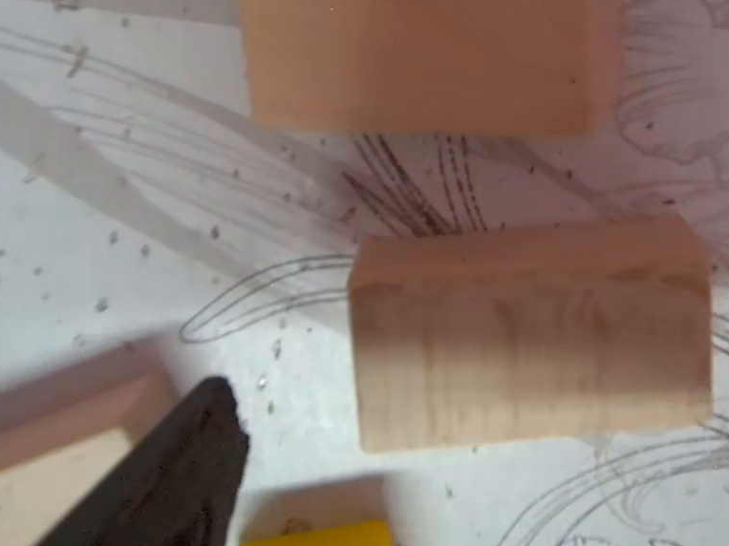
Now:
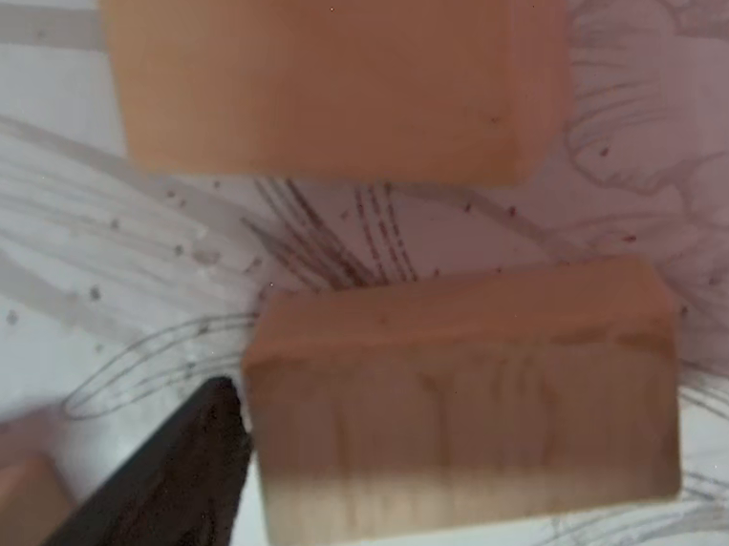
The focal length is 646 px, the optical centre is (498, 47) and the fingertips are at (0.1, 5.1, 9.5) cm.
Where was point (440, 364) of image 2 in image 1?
[512, 293]
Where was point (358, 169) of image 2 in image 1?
[449, 123]
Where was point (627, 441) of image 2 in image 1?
[667, 370]
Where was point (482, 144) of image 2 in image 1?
[563, 101]
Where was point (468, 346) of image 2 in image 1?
[537, 279]
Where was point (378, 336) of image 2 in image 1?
[461, 268]
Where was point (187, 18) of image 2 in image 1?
out of view
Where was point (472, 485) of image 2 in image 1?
[535, 402]
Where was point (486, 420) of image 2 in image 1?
[549, 344]
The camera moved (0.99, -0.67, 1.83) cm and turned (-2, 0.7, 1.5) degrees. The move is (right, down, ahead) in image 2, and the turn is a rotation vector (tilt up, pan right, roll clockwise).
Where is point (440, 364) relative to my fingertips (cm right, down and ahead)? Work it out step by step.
Match in image 1: (512, 293)
Lens distortion: small
Without the rotation = (512, 293) rotated by (2, -0.7, -1.5) degrees = (510, 267)
Shift in y = 267 − 364 = -97 px
Pixels from centre = 267 − 47 = 220 px
Depth = (focal length × move down − pixels from centre × move ahead) / shift = (646 × (-0.67) − 220 × 1.83) / (-97) = (-432.82 − 402.6) / (-97) = -835.42 / (-97) = 8.6 cm
Right of the camera ≈ -0.8 cm
Down from the camera ≈ 3.9 cm
Offset = (right, down, depth) − fingertips = (-0.8, 3.9, 8.6) − (0.1, 5.1, 9.5) = (-0.9, -1.2, -0.9) cm
Between the fingers? maybe
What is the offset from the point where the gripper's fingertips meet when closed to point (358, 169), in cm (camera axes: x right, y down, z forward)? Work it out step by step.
Match in image 1: (449, 123)
Lens distortion: small
Without the rotation = (449, 123) rotated by (2, -0.7, -1.5) degrees = (443, 102)
Shift in x = 443 − 358 = 85 px
Pixels from centre = 443 − 498 = -55 px
Depth = (focal length × move right − pixels from centre × move ahead) / shift = (646 × 0.99 − (-55) × 1.83) / 85 = (639.54 − (-100.65)) / 85 = 740.19 / 85 = 8.7 cm
Right of the camera = (x − centre x) × depth / focal length = (358 − 498) × 8.7 / 646 = -1.9 cm
Down from the camera = (y − centre y) × depth / focal length = (169 − 47) × 8.7 / 646 = 1.6 cm
Offset = (right, down, depth) − fingertips = (-1.9, 1.6, 8.7) − (0.1, 5.1, 9.5) = (-2.0, -3.5, -0.8) cm
Between the fingers? no
